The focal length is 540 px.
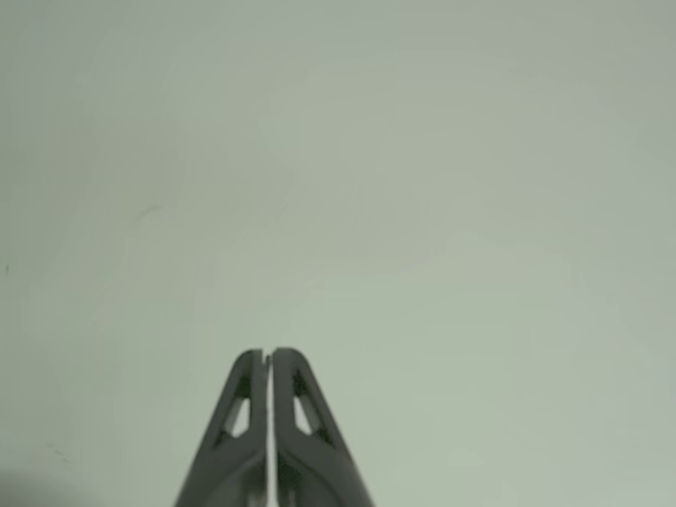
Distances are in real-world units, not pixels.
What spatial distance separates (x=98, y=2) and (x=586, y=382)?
2.351ft

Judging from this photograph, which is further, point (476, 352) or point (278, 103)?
point (476, 352)

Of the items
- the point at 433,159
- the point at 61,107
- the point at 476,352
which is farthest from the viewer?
the point at 476,352

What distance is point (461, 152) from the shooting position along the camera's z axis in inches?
23.63

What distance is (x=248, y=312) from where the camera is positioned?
2.092 ft

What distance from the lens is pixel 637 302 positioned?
0.69 meters

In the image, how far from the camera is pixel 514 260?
654mm

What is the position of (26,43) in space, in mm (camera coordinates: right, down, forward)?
(-299, -205, 501)

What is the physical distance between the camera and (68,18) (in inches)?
19.67

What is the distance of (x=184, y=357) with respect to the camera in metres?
0.65

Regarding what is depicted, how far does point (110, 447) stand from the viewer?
691mm

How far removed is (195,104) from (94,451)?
0.49 meters

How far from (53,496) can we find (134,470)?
144 millimetres

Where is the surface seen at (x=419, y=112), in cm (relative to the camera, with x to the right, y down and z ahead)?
(7.9, -14.1, 57.9)

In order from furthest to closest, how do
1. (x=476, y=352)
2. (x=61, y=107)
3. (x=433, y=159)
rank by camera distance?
(x=476, y=352), (x=433, y=159), (x=61, y=107)

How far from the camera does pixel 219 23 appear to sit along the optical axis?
52.2 cm

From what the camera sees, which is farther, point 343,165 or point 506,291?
point 506,291

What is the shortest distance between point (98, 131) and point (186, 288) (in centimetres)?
19.6

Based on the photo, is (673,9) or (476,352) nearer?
(673,9)

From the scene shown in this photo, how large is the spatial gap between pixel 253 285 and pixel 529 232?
316 mm

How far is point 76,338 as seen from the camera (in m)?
0.62

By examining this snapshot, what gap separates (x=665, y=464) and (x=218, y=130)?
763 millimetres

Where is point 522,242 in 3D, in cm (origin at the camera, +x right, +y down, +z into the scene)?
(20.5, -1.0, 64.6)
